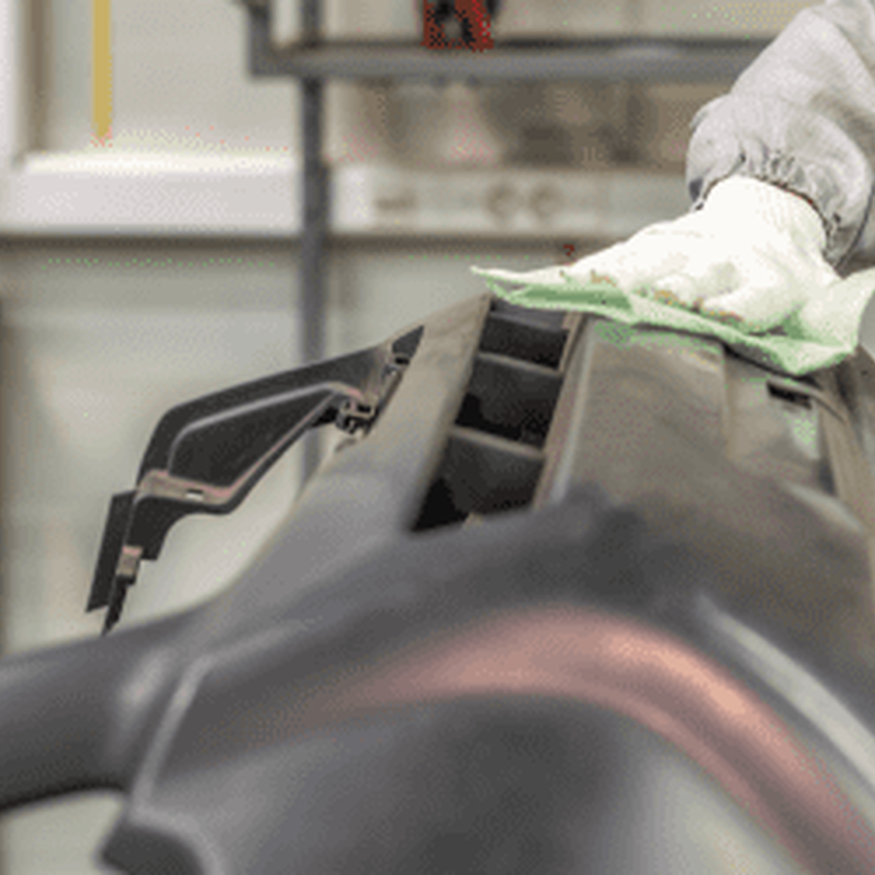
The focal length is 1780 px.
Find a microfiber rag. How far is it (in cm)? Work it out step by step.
Location: (771, 348)
Opposite edges: (474, 271), (855, 337)
Size in the image = √((855 − 474)² + (337 − 271)²) = 387 px
Real size ≈ 22.1 cm
Depth = focal length × real size / size in the image = 1780 × 22.1 / 387 = 101.6 cm
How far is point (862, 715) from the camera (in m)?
0.682
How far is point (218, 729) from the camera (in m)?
0.670
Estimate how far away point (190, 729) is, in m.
0.670
